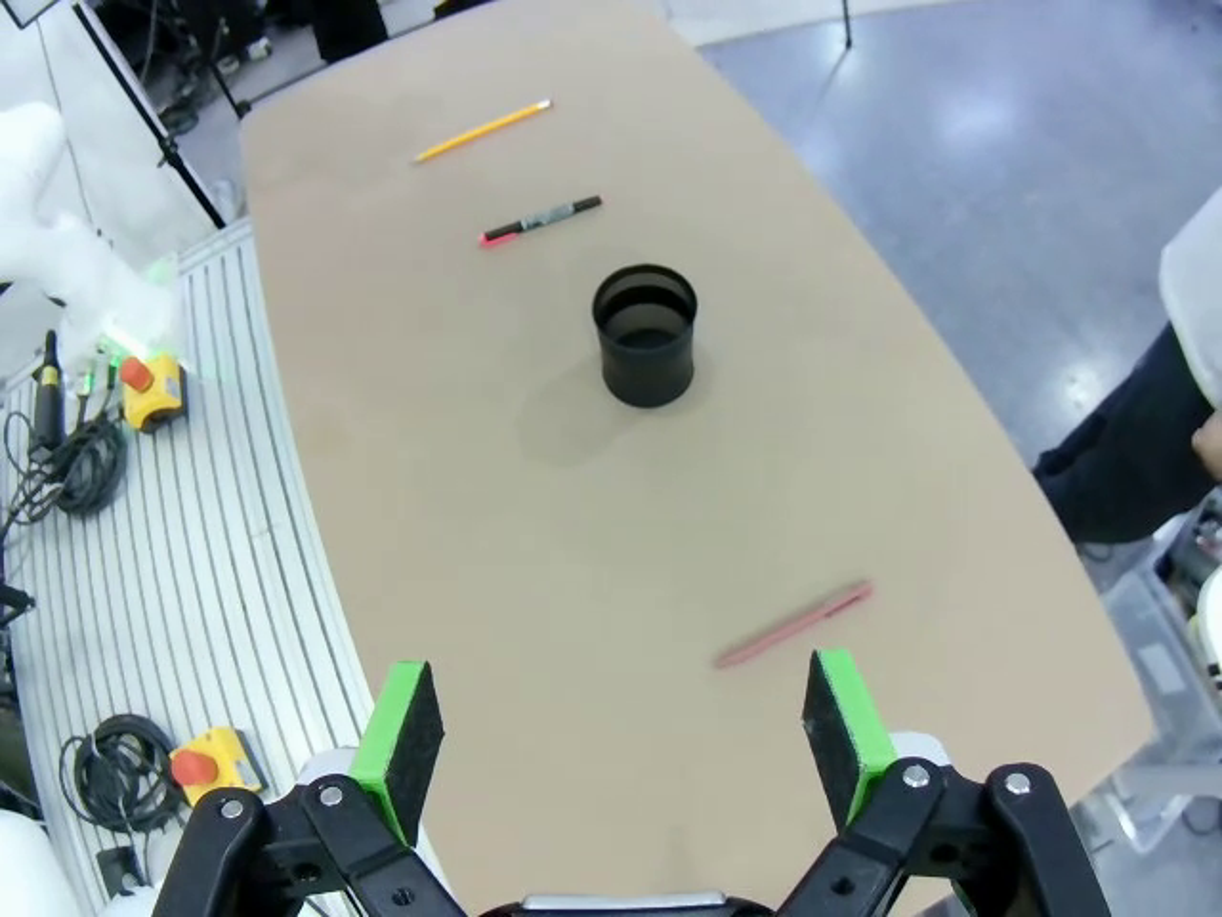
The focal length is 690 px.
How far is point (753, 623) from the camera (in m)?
0.531
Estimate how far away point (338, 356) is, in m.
0.653
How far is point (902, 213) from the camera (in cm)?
181.4
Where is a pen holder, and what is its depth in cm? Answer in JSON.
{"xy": [642, 304], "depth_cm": 58.7}
